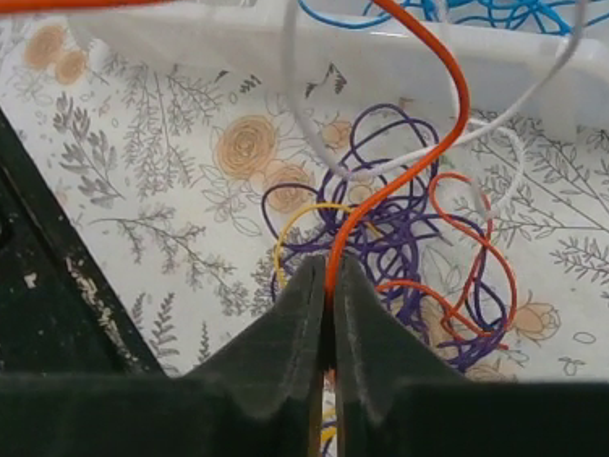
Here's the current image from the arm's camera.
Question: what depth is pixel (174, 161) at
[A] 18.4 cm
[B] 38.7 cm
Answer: [B]

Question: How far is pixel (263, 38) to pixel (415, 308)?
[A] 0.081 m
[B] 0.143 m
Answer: [B]

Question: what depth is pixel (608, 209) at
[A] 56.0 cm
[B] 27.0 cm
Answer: [B]

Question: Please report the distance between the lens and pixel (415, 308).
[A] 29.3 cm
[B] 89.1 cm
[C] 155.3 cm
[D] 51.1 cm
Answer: [A]

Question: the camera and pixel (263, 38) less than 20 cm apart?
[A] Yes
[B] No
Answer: [B]

